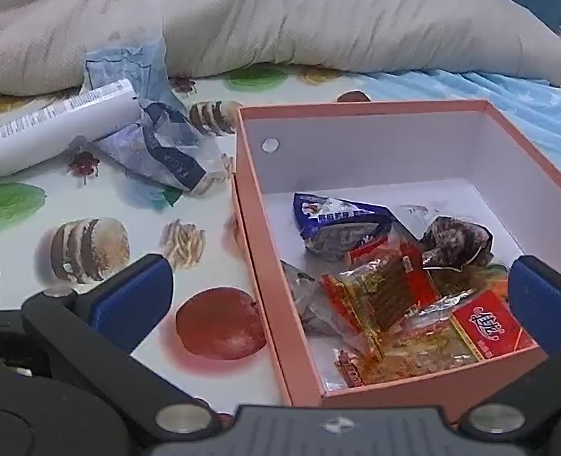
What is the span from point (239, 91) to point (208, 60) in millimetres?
74

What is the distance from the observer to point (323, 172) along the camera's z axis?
618 mm

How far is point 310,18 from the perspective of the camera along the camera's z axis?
815 mm

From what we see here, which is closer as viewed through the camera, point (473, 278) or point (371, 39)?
point (473, 278)

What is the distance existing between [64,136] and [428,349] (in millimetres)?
467

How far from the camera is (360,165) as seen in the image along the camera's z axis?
0.62 m

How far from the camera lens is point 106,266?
0.52m

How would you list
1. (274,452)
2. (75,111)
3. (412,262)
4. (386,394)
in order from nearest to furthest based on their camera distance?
(274,452)
(386,394)
(412,262)
(75,111)

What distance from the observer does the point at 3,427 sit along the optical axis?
6.0 cm

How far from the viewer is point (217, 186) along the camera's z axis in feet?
2.06

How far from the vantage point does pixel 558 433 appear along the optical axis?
0.06 m

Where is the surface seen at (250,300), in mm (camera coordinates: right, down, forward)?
(-29, 70, 507)

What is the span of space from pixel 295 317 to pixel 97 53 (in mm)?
546

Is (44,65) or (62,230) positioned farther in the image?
(44,65)

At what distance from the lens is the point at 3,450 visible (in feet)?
0.18

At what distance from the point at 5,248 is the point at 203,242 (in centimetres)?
21.8

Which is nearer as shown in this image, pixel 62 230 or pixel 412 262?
pixel 412 262

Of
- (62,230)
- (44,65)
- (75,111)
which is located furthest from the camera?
(44,65)

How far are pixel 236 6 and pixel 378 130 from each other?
0.36m

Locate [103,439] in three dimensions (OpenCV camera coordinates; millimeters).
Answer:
(-22, 27, 60)

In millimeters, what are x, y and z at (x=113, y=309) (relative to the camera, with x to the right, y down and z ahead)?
(-37, 19, 114)

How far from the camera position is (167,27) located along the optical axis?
0.74m

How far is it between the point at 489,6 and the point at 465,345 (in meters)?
0.73
